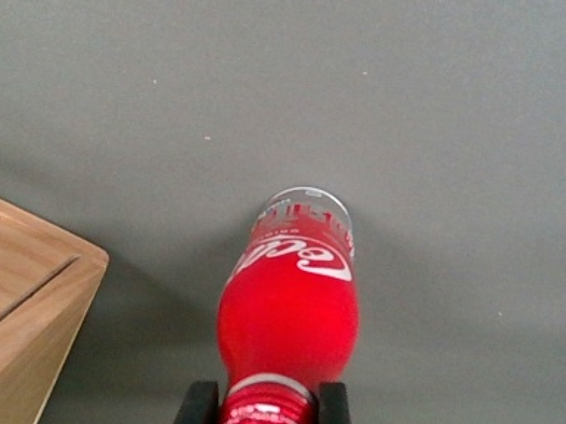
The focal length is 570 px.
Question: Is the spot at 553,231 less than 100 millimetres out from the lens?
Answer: Nope.

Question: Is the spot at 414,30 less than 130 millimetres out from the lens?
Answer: Nope.

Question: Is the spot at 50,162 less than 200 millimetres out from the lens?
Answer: Nope.

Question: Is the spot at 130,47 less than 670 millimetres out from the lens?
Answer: Yep.

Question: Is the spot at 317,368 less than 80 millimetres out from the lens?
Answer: Nope.

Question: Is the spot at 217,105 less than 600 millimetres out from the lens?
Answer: Yep.

